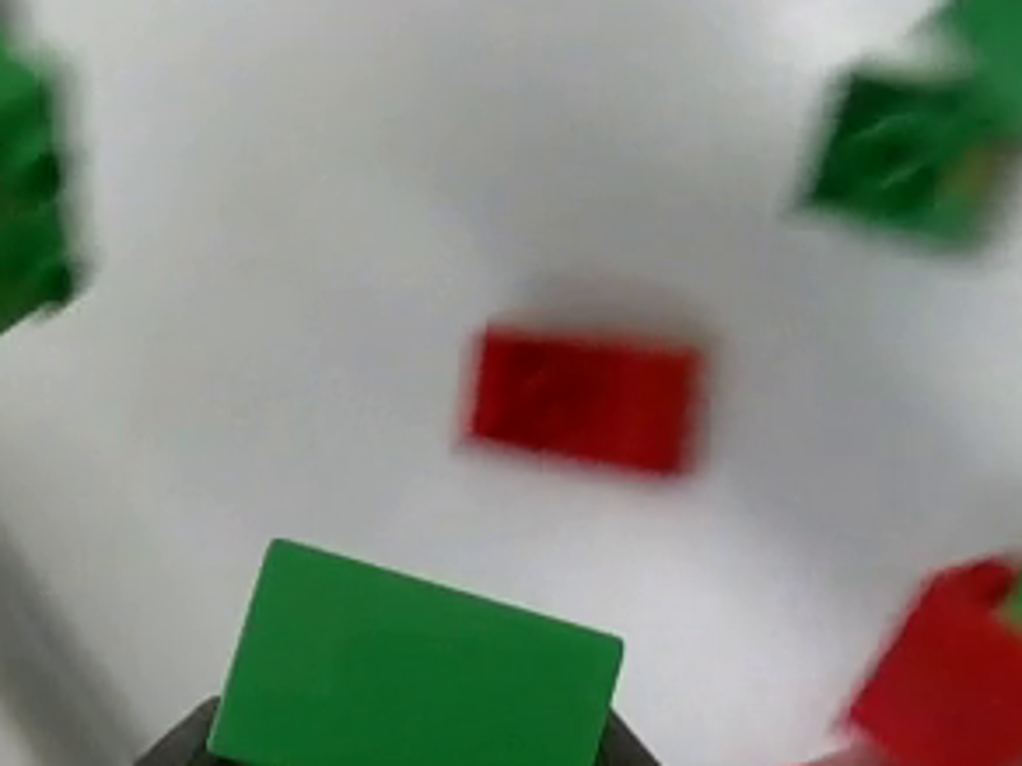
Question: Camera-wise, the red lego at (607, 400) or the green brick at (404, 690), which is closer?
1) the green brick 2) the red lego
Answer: 1

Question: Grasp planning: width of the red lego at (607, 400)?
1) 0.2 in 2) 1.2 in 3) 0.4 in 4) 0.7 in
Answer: 2

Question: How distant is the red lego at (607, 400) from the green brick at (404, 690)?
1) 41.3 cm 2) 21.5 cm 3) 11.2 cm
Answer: 2

